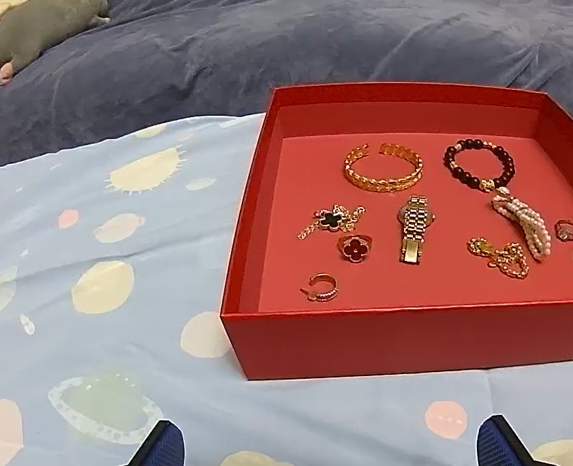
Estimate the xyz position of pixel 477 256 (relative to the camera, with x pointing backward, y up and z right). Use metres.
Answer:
(-0.236, -0.011, 0.115)

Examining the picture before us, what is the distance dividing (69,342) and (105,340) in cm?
2.6

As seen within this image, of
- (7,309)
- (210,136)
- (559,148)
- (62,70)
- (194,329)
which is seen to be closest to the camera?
(194,329)

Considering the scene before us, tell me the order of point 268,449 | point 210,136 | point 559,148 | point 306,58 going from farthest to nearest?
point 306,58 → point 210,136 → point 559,148 → point 268,449

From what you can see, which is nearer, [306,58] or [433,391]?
[433,391]

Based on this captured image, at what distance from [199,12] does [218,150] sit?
804 millimetres

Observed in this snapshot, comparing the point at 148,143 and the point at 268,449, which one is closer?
the point at 268,449

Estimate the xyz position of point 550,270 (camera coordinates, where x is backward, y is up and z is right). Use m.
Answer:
(-0.221, -0.017, 0.160)

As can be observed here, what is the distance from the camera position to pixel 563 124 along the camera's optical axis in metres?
0.29

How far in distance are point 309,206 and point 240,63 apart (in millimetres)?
593

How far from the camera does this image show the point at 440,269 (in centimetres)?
23.2

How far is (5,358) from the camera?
0.22 meters

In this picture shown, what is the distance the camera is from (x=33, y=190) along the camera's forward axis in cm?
37.4

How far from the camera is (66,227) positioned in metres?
0.31

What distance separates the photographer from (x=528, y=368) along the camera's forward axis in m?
0.17

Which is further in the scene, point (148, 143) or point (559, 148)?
point (148, 143)

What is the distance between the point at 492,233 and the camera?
251 millimetres

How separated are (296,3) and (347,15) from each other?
6.61 inches

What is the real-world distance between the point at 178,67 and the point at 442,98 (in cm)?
61.8

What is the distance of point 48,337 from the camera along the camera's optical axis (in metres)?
0.23

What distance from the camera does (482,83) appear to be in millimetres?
730

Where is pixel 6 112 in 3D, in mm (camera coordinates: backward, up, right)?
(-843, 327, -684)

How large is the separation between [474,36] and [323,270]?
2.350ft
